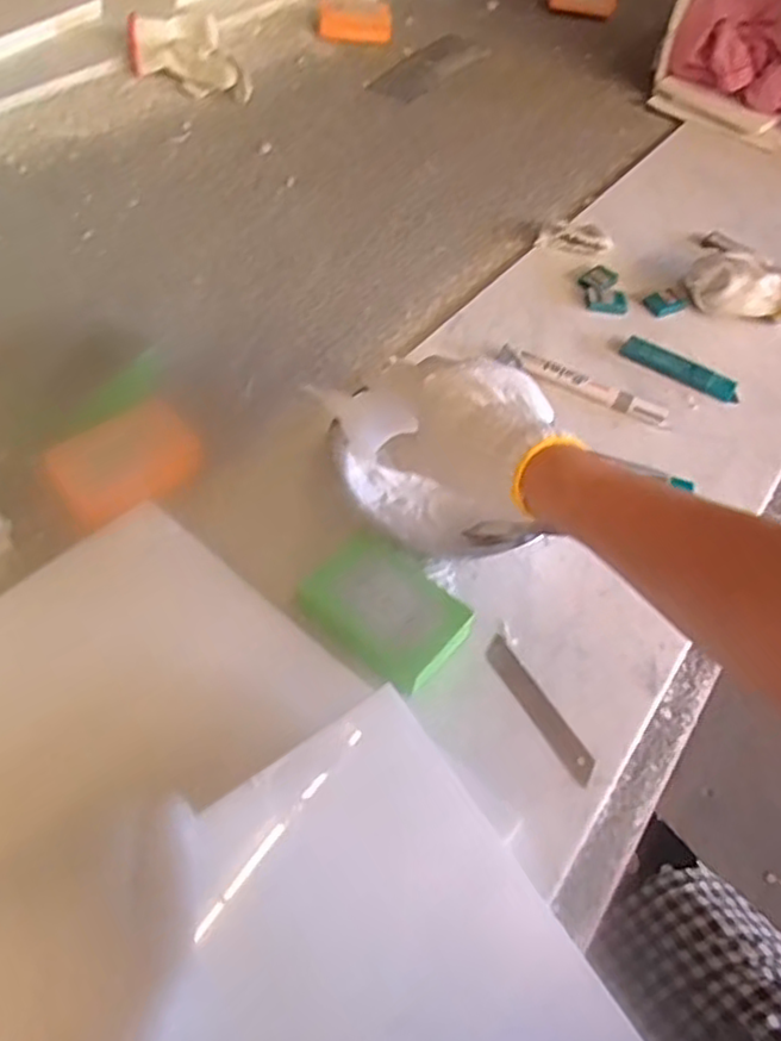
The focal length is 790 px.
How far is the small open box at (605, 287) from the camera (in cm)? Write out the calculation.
Endpoints: (596, 265), (614, 315)
True span ~ 4.9 cm
Span in the image = sqrt((614 - 596)**2 + (315 - 265)**2) = 53 px
Distance = focal length * true span / span in the image = 790 * 4.9 / 53 = 73.0 cm
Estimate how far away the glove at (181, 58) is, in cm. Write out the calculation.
Endpoints: (129, 61), (245, 71)
True span ~ 13.4 cm
Span in the image = sqrt((245 - 129)**2 + (71 - 61)**2) = 116 px
Distance = focal length * true span / span in the image = 790 * 13.4 / 116 = 91.3 cm
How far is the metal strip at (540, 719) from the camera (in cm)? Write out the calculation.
Endpoints: (490, 642), (590, 779)
True span ~ 10.3 cm
Span in the image = sqrt((590 - 490)**2 + (779 - 642)**2) = 170 px
Distance = focal length * true span / span in the image = 790 * 10.3 / 170 = 47.9 cm
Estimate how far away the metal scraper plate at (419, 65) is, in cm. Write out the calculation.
Endpoints: (365, 87), (488, 50)
True span ~ 16.7 cm
Span in the image = sqrt((488 - 365)**2 + (87 - 50)**2) = 128 px
Distance = focal length * true span / span in the image = 790 * 16.7 / 128 = 103.1 cm
